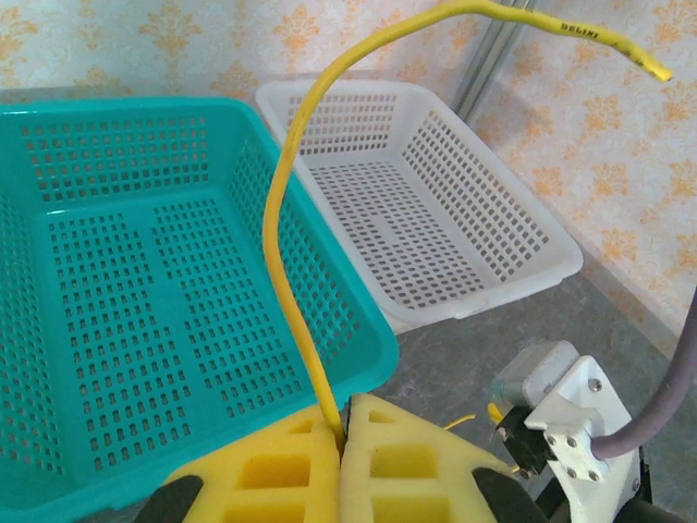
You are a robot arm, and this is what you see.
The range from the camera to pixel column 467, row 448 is 2.7 in.
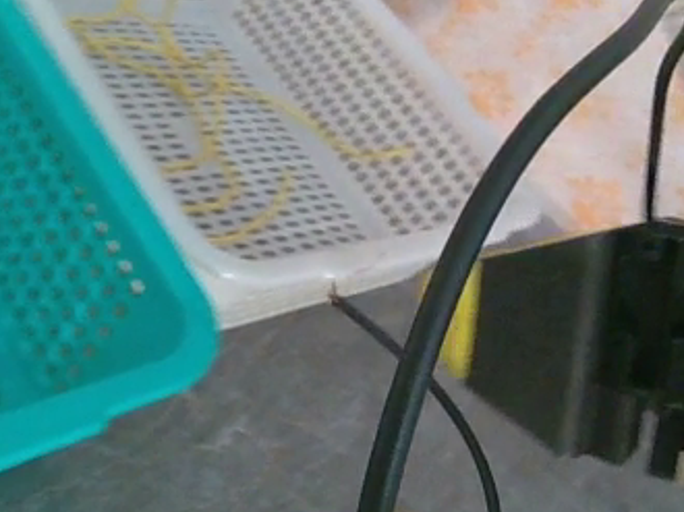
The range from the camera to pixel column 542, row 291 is 8.3 in.
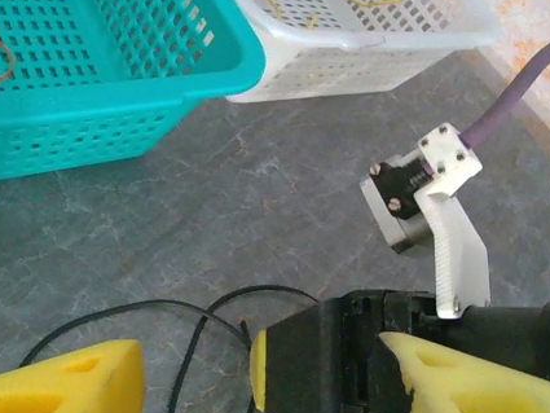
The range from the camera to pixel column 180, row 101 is 8.9 in.
